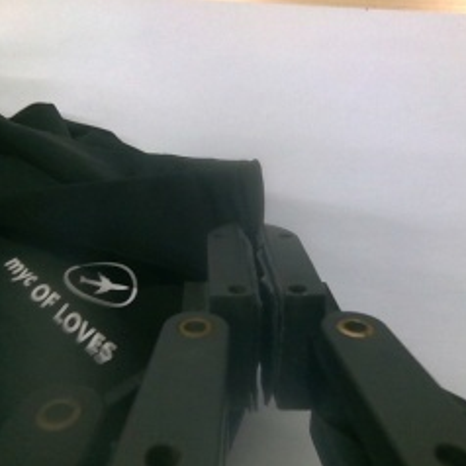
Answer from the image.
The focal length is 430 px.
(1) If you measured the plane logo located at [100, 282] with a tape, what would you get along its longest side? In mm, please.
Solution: 25
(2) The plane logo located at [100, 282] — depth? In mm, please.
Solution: 145
